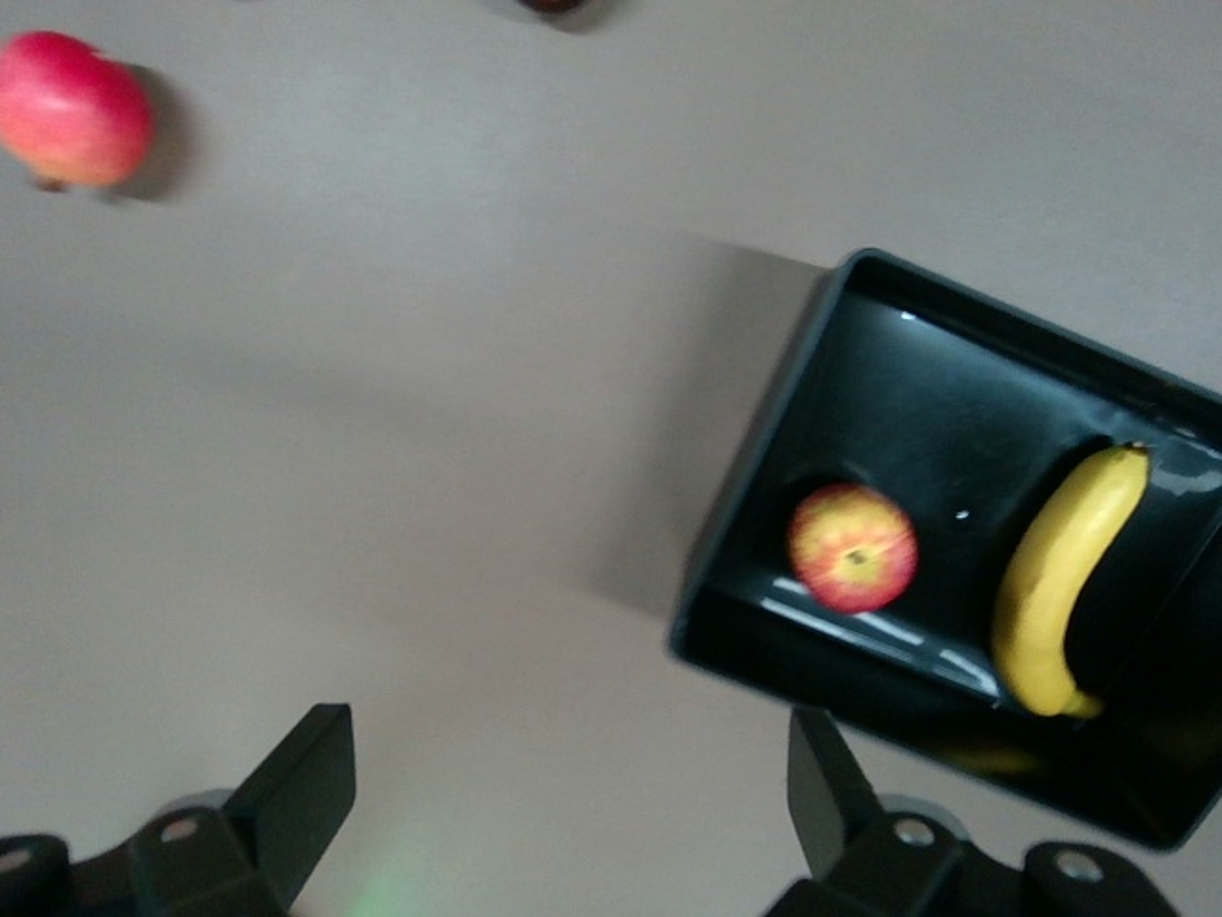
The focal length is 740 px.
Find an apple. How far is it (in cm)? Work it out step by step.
Location: (850, 535)
Opposite edges: (789, 548), (917, 548)
Apparent size = 917 - 789 = 128 px
Real size ≈ 7.4 cm
Distance = focal length × real size / apparent size = 740 × 7.4 / 128 = 42.8 cm
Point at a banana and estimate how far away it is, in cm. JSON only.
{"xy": [1093, 505], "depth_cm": 43.9}
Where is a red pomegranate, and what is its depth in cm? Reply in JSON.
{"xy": [73, 106], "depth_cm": 40.3}
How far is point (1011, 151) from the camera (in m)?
0.426
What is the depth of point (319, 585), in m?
0.540
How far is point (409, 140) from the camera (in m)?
0.453
